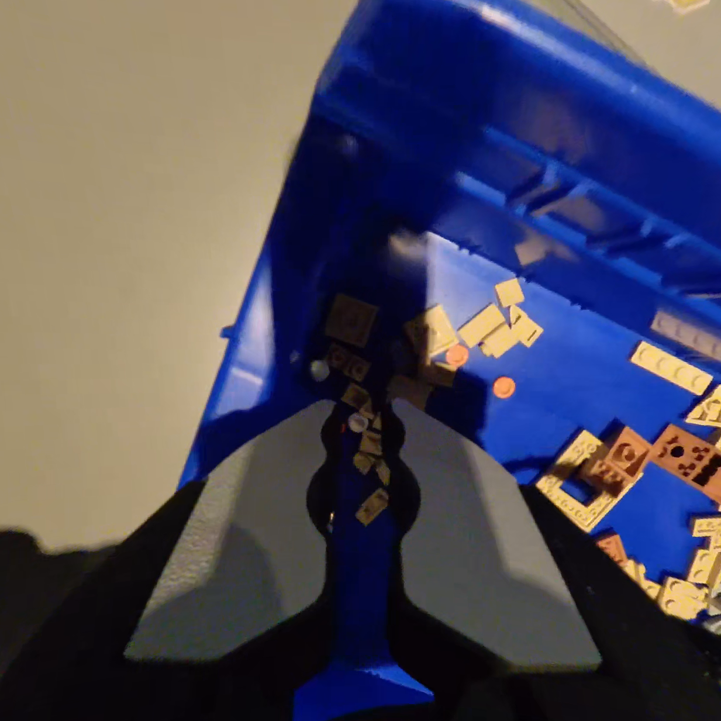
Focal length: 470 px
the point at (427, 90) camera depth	9.6 centimeters
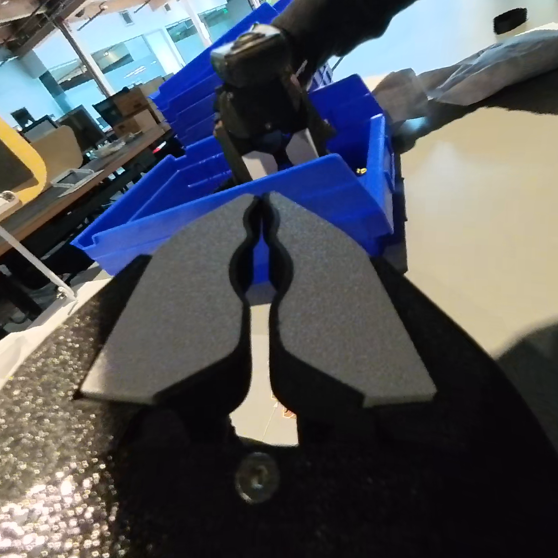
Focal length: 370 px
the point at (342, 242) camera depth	10.0 centimeters
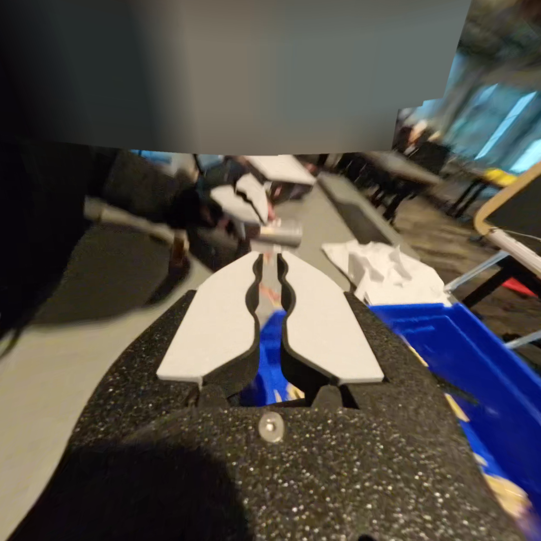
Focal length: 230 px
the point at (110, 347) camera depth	24.9 centimeters
